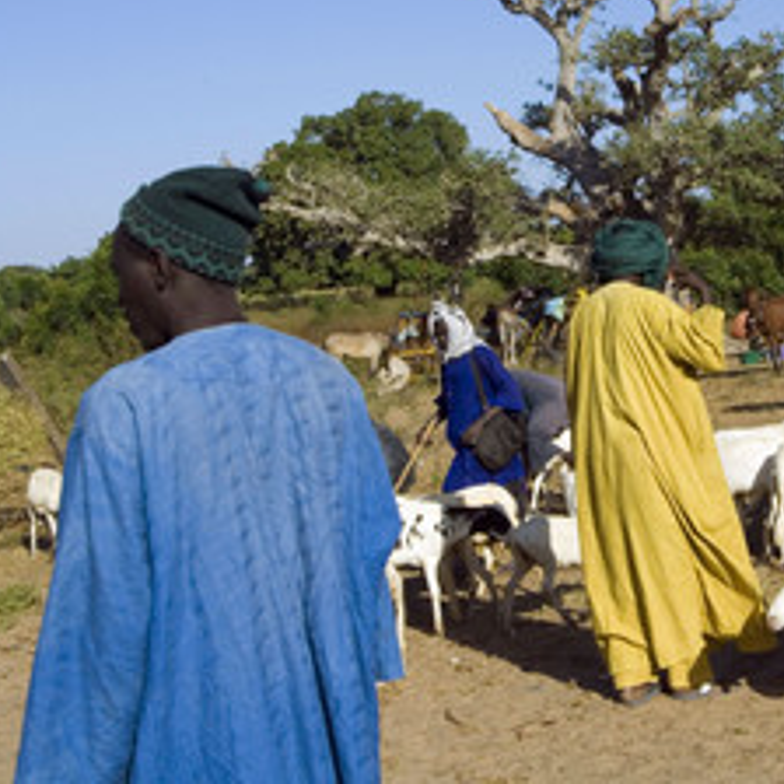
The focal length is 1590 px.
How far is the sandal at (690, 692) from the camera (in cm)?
602.0
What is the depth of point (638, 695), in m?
6.045
